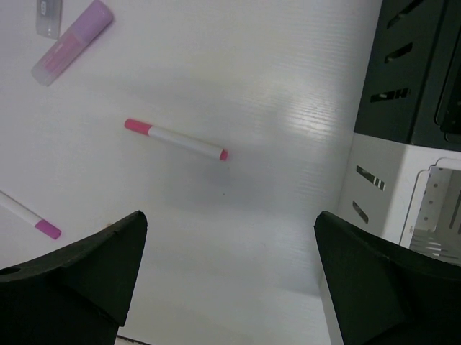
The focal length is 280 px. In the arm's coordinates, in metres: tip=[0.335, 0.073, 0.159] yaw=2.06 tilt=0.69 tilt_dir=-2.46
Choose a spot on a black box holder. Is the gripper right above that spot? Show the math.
Black box holder: at (418, 64)
Where the gripper would land: (256, 168)
Offset right in the picture ≈ 0.110 m
Offset up in the picture ≈ 0.084 m
Picture right, in the arm's axes = (cos(yaw), sin(yaw)) = (cos(2.06), sin(2.06)) = (-0.470, 0.883)
Picture up, in the arm's axes = (-sin(yaw), cos(yaw)) = (-0.883, -0.470)
Move = offset right × picture right + offset up × picture up = 0.110 × (-0.470, 0.883) + 0.084 × (-0.883, -0.470) = (-0.126, 0.058) m
Goal = tip + move = (0.335, 0.073) + (-0.126, 0.058) = (0.209, 0.131) m
Distance to move = √((-0.126)² + 0.058²) = 0.139 m
Lined up (within 0.02 m)? 0.139 ≥ 0.02, so no
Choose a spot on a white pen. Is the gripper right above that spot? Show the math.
White pen: at (175, 139)
Where the gripper would land: (256, 168)
Offset right in the picture ≈ -0.091 m
Offset up in the picture ≈ 0.033 m
Picture right, in the arm's axes = (cos(yaw), sin(yaw)) = (cos(2.06), sin(2.06)) = (-0.470, 0.883)
Picture up, in the arm's axes = (-sin(yaw), cos(yaw)) = (-0.883, -0.470)
Move = offset right × picture right + offset up × picture up = -0.091 × (-0.470, 0.883) + 0.033 × (-0.883, -0.470) = (0.014, -0.096) m
Goal = tip + move = (0.335, 0.073) + (0.014, -0.096) = (0.349, -0.023) m
Distance to move = √(0.014² + (-0.096)²) = 0.097 m
Lined up (within 0.02 m)? 0.097 ≥ 0.02, so no
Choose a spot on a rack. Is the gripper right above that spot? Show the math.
Rack: at (382, 194)
Where the gripper would land: (256, 168)
Offset right in the picture ≈ 0.097 m
Offset up in the picture ≈ -0.001 m
Picture right, in the arm's axes = (cos(yaw), sin(yaw)) = (cos(2.06), sin(2.06)) = (-0.470, 0.883)
Picture up, in the arm's axes = (-sin(yaw), cos(yaw)) = (-0.883, -0.470)
Move = offset right × picture right + offset up × picture up = 0.097 × (-0.470, 0.883) + (-0.001) × (-0.883, -0.470) = (-0.045, 0.086) m
Goal = tip + move = (0.335, 0.073) + (-0.045, 0.086) = (0.290, 0.159) m
Distance to move = √((-0.045)² + 0.086²) = 0.097 m
Lined up (within 0.02 m)? 0.097 ≥ 0.02, so no
